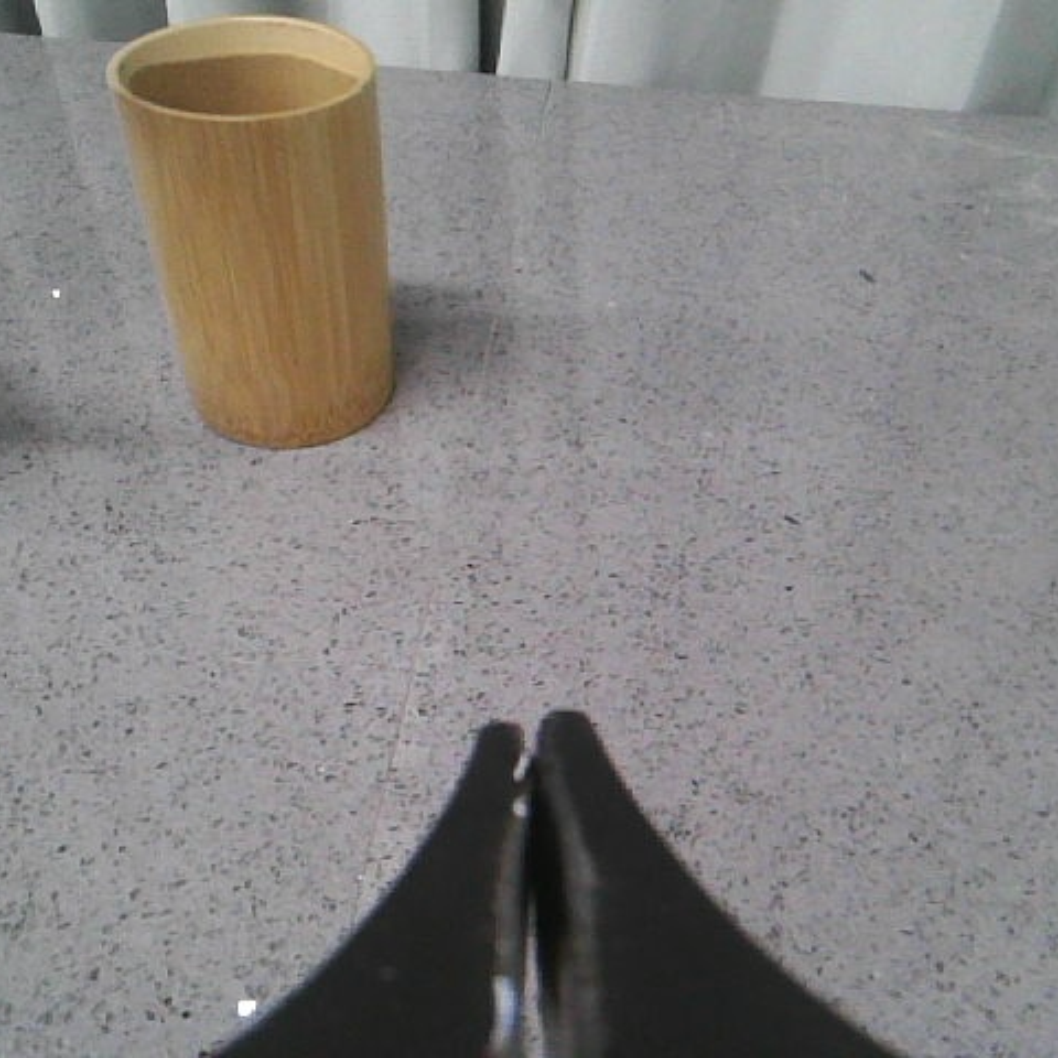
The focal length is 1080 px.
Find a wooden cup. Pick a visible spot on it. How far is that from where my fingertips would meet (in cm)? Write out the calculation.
Where the fingertips would meet: at (558, 801), depth ≈ 11.7 cm
Wooden cup: at (221, 137), depth ≈ 30.4 cm
Forward = object depth − fingertip depth = 30.4 − 11.7 = 18.7 cm
Right of the fingertips ≈ -8.9 cm
Down from the fingertips ≈ -13.4 cm
Distance = √(forward² + right² + down²) = √(18.7² + (-8.9)² + (-13.4)²) = 24.7 cm
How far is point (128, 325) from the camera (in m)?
0.458
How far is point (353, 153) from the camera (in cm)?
33.5
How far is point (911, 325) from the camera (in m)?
0.481
